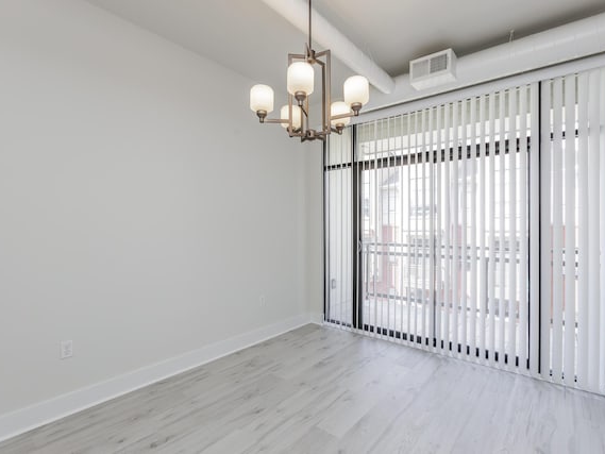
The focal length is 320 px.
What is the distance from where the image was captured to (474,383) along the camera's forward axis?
278 cm

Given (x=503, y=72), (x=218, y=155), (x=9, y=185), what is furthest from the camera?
(x=218, y=155)

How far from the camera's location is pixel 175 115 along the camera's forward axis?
3088 millimetres

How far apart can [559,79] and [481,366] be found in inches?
108

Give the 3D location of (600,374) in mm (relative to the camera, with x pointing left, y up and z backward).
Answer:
(-2453, -1217, -2529)

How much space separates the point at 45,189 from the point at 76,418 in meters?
1.69

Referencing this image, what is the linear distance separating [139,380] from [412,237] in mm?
3060

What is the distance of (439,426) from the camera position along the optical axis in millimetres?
2194

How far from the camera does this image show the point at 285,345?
3741 millimetres

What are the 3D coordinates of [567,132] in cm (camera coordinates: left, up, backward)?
(-228, 81, -265)

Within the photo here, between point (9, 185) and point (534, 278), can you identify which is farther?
point (534, 278)

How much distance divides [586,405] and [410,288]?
5.53 ft

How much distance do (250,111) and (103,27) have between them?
156cm

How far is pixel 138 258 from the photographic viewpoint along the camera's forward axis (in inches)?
112

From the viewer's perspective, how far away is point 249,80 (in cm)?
376

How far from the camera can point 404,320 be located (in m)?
3.73

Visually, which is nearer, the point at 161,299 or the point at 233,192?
the point at 161,299

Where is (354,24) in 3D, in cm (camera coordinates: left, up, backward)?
(-46, 176, -274)

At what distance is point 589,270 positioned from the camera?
2.56 m

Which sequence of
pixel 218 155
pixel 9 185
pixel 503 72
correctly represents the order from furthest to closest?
pixel 218 155, pixel 503 72, pixel 9 185

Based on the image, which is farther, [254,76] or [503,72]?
[254,76]

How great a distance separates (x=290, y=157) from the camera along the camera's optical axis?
4.37 meters

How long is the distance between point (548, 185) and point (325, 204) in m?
2.50
